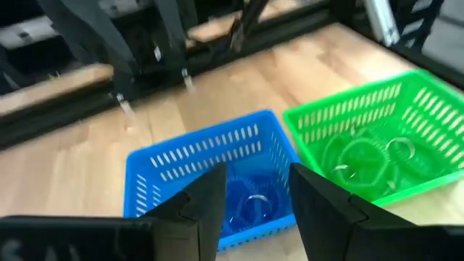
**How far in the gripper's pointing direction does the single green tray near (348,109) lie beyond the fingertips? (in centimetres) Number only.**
14.5

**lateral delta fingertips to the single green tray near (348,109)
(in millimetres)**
right: 110

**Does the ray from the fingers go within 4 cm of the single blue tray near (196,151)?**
Nope

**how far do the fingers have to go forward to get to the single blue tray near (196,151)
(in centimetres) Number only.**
12.9

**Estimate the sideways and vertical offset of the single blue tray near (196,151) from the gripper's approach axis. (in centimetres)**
left: 5.1, then down: 4.8

